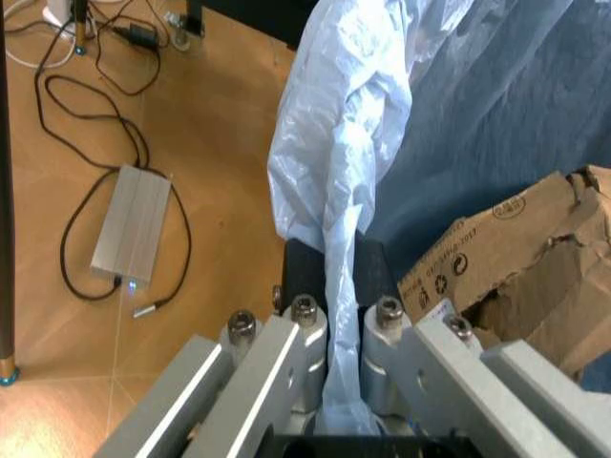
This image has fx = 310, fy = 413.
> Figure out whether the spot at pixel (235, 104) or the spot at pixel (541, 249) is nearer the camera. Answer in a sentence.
The spot at pixel (541, 249) is nearer.
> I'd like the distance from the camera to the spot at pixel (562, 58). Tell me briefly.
14.8 centimeters from the camera.
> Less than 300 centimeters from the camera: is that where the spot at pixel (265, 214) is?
yes
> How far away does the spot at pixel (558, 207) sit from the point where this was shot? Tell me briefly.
Estimated at 14.5 centimeters.
